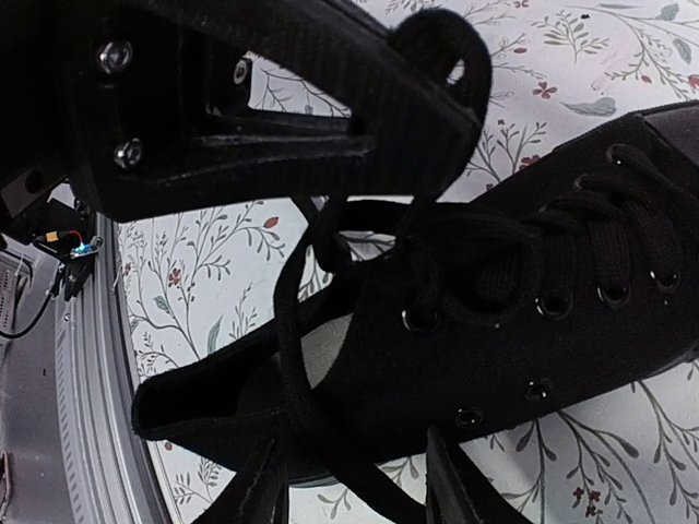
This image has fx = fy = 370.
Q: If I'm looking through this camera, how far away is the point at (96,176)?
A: Approximately 6.5cm
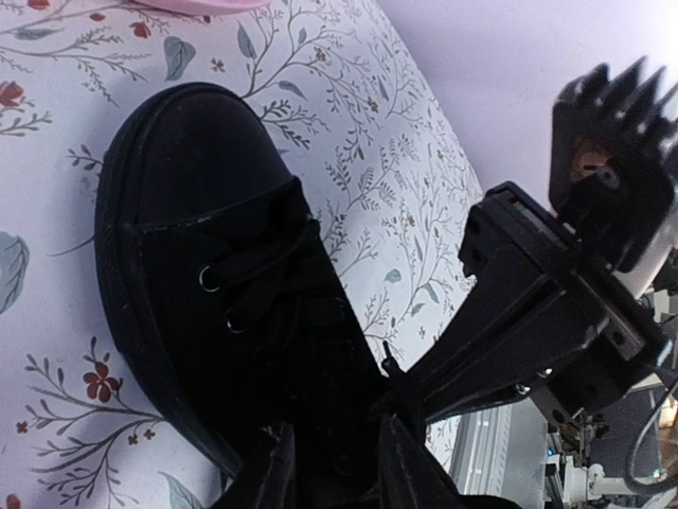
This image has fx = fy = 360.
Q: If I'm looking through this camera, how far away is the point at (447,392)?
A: Approximately 10.8cm
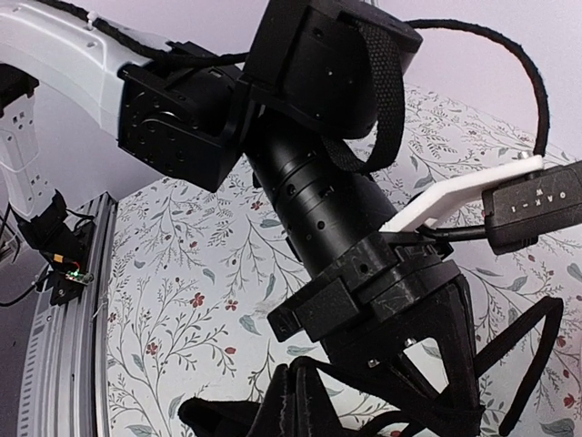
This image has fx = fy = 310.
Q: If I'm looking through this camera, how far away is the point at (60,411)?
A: Approximately 24.1cm
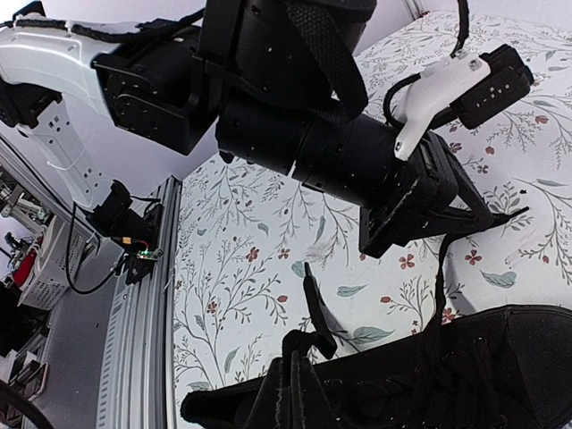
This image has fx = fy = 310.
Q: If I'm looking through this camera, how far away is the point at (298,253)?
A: Approximately 30.8cm
